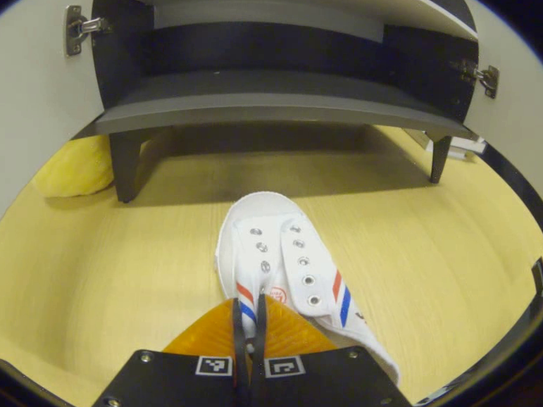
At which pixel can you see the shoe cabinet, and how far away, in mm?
x=256, y=105, 159 millimetres
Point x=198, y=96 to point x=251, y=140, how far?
Roughly 178 millimetres in a straight line.
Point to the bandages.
I can't find the bandages in this picture.
